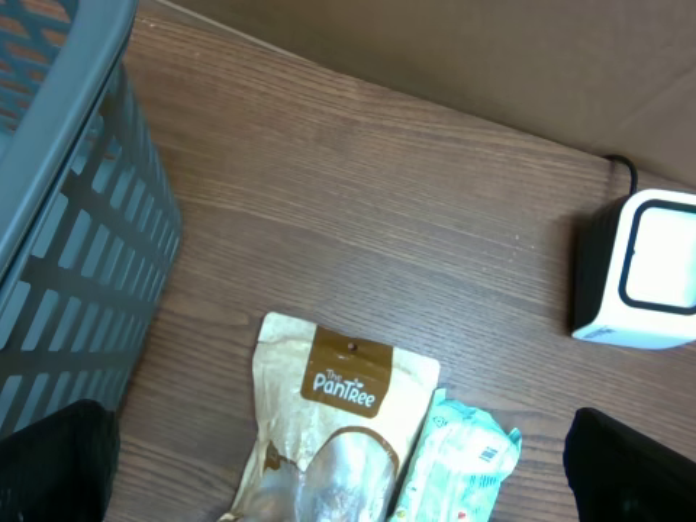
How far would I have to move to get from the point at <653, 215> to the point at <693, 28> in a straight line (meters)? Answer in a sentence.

They're about 0.129 m apart.

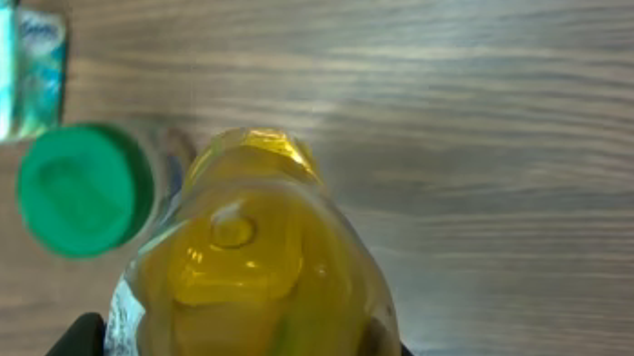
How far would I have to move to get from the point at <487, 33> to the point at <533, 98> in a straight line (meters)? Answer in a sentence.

They're about 0.041 m apart.

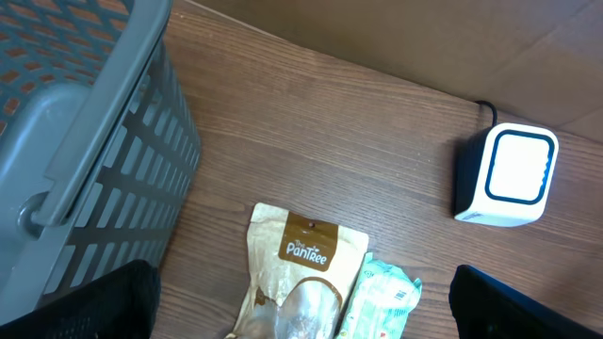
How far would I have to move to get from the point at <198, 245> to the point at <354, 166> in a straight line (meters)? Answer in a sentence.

They're about 0.233 m apart.

